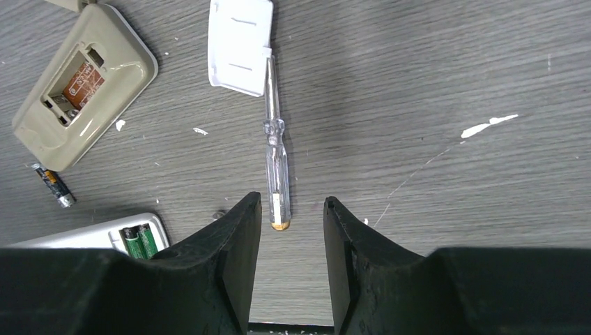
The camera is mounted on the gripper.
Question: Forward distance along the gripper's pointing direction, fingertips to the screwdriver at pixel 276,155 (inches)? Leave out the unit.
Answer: 1.6

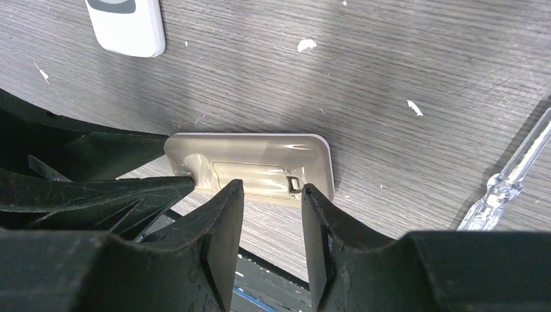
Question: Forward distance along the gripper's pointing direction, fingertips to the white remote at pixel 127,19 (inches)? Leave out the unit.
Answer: 3.7

